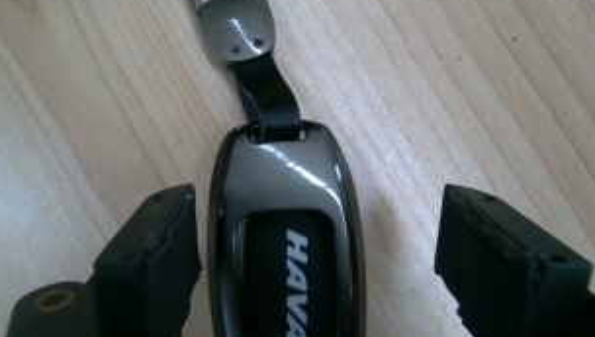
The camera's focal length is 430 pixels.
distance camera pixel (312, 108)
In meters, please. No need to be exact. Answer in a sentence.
It's 0.13 m away.
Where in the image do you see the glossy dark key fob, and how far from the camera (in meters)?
(288, 279), 0.11 m
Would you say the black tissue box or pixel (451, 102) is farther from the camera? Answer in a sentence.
I'd need a view that shows the black tissue box, and this one doesn't.
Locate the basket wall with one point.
I can't see the basket wall here.
